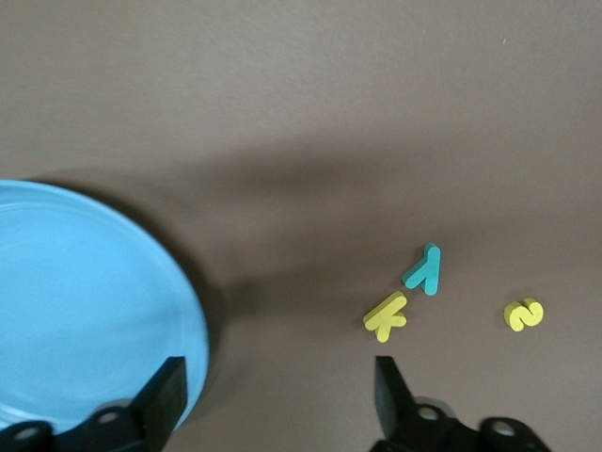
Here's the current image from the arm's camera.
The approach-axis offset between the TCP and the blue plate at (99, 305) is 6.7 cm.
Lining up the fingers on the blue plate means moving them 12.0 cm left and 0.8 cm up.
